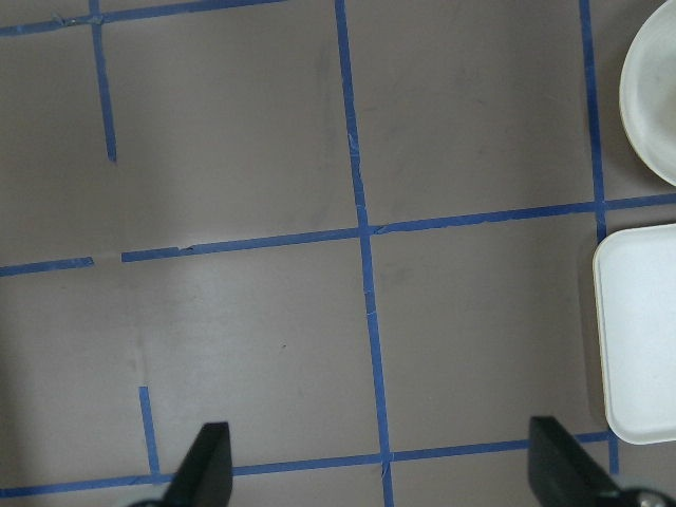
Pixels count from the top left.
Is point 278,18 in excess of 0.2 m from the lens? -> yes
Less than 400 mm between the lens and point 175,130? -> no
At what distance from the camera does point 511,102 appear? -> About 49 cm.
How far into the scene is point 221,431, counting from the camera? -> The camera is 14 cm from point 221,431.
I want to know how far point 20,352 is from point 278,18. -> It's about 44 cm.
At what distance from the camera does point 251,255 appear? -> Around 50 cm.
